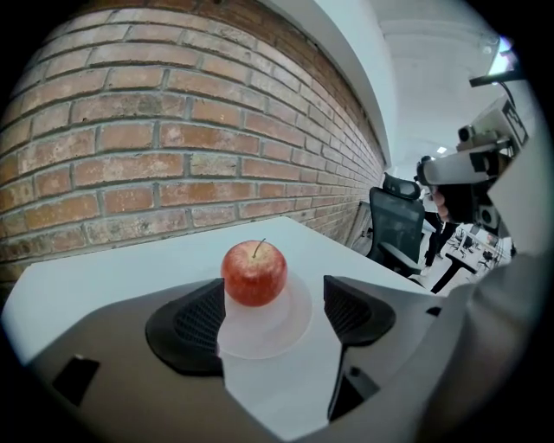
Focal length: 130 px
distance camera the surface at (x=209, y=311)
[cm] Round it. 6
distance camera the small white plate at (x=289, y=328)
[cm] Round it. 13
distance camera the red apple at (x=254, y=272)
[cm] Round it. 12
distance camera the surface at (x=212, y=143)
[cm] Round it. 24
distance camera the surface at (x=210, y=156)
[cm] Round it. 25
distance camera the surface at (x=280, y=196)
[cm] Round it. 44
